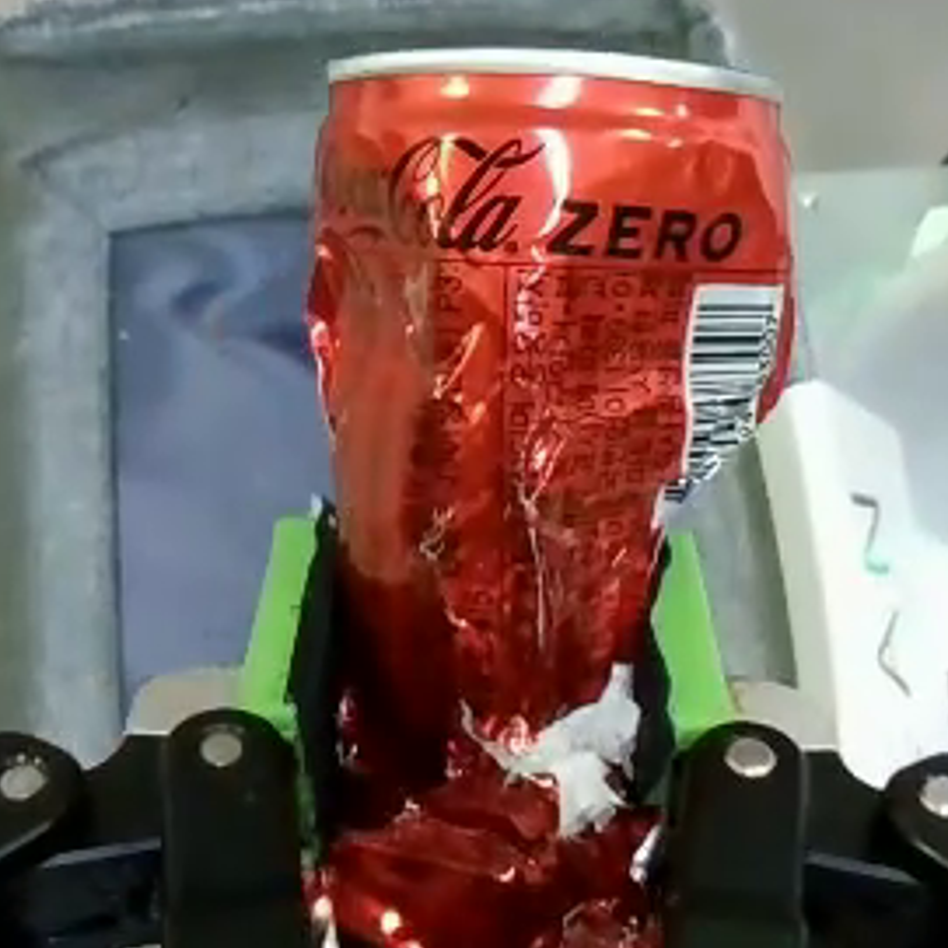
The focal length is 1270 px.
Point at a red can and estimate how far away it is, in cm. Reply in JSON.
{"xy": [550, 229], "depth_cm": 11.5}
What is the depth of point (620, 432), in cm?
12.1
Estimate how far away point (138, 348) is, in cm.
40.9
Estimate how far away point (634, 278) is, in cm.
11.7
